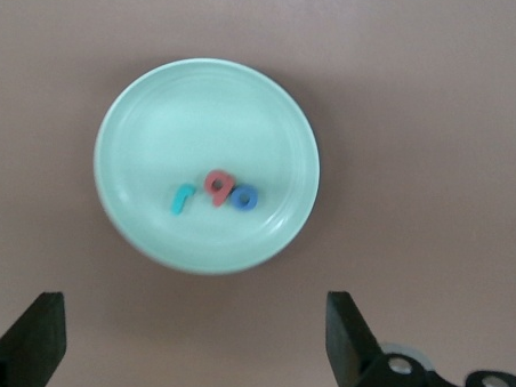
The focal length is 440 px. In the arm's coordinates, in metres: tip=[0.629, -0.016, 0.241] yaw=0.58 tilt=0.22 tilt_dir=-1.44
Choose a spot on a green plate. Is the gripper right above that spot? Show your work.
Green plate: at (200, 117)
Where the gripper would land: (239, 127)
Gap right in the image ~ -0.035 m
Gap up in the image ~ 0.010 m
Image right, in the arm's axes = (cos(yaw), sin(yaw)) = (cos(0.58), sin(0.58)) = (0.836, 0.548)
Image up, in the arm's axes = (-sin(yaw), cos(yaw)) = (-0.548, 0.836)
Move = gap right * image right + gap up * image up = -0.035 * (0.836, 0.548) + 0.010 * (-0.548, 0.836) = (-0.035, -0.011) m
New position = tip + move = (0.629, -0.016) + (-0.035, -0.011) = (0.594, -0.027) m
Length of the move = sqrt((-0.035)**2 + (-0.011)**2) = 0.037 m
Lined up (within 0.02 m)? 0.037 >= 0.02, so no
